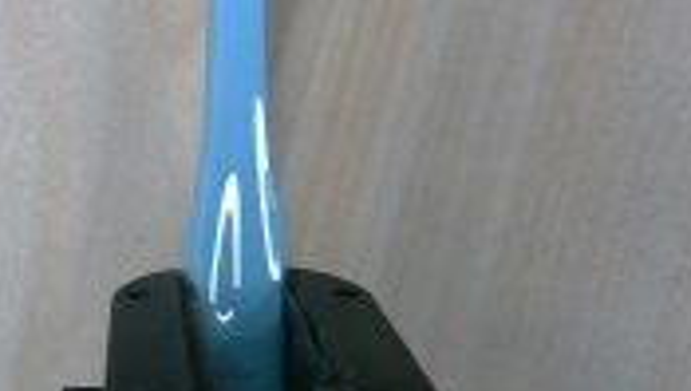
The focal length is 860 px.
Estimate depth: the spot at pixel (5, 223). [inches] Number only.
4.7

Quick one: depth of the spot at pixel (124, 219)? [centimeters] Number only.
12.2

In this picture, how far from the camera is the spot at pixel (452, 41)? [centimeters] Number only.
13.1

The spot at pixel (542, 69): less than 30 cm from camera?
Yep

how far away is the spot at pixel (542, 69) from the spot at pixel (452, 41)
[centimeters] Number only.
1.4

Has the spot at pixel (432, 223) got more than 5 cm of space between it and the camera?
Yep

